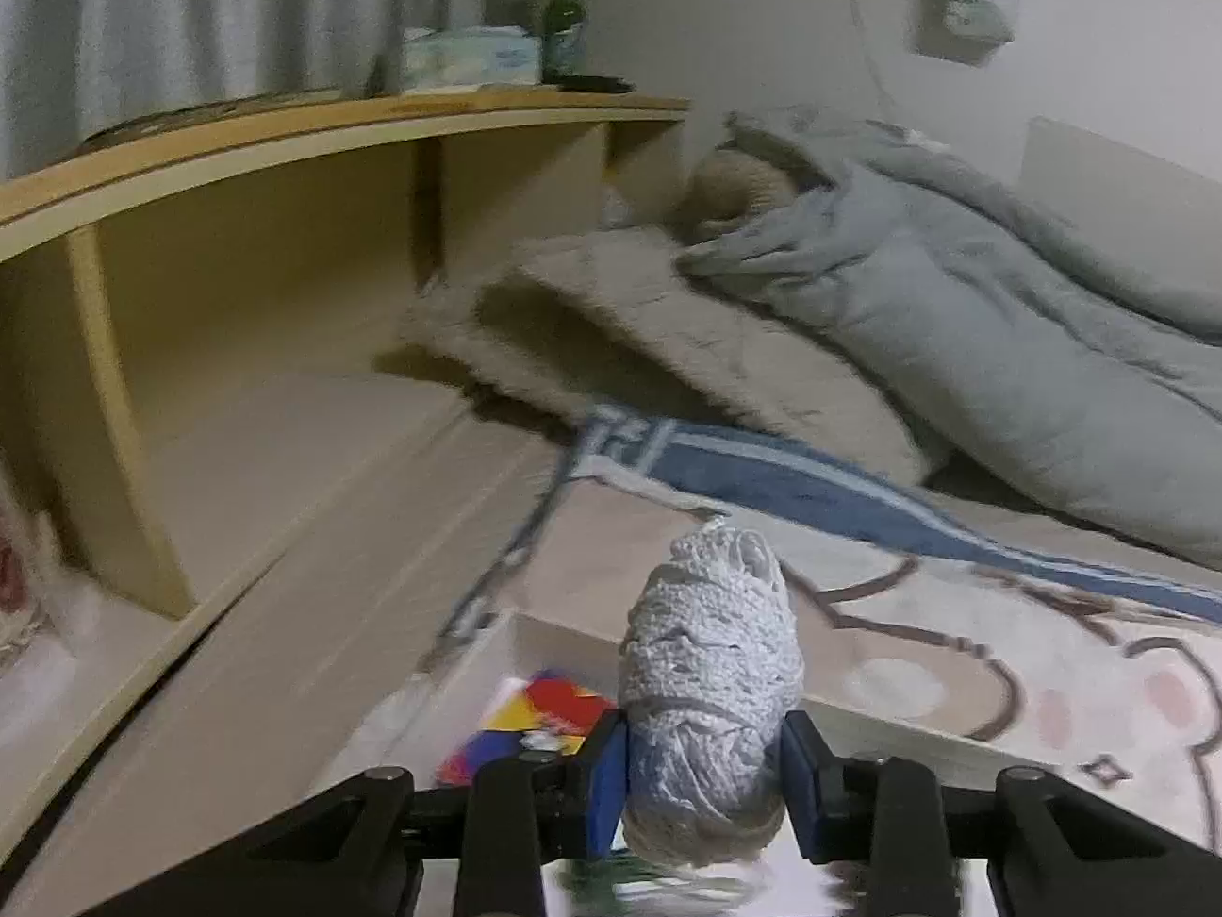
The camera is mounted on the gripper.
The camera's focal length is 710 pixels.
Input: How far apart are the tissue pack seen at (468, 55) and the green bottle seen at (564, 22) in real space, point to point?
(1) 34 cm
(2) 72 cm
Output: (1) 34 cm
Input: How wide must the gripper open to fit around the rolled white knitted cloth? A rough figure will do.
Output: 4 cm
Input: which of the rolled white knitted cloth and the beige pillow does the camera see from farther away
(1) the rolled white knitted cloth
(2) the beige pillow
Output: (2) the beige pillow
Input: Given the green bottle and the white tray, return the one closer to the camera.
(1) the green bottle
(2) the white tray
Output: (2) the white tray
Input: Measure the rolled white knitted cloth seen at (713, 677) to the white tray seen at (897, 729), straight line.
(1) 13 cm
(2) 23 cm
Output: (2) 23 cm
Input: i need the depth for the tissue pack
(1) 63 cm
(2) 101 cm
Output: (1) 63 cm
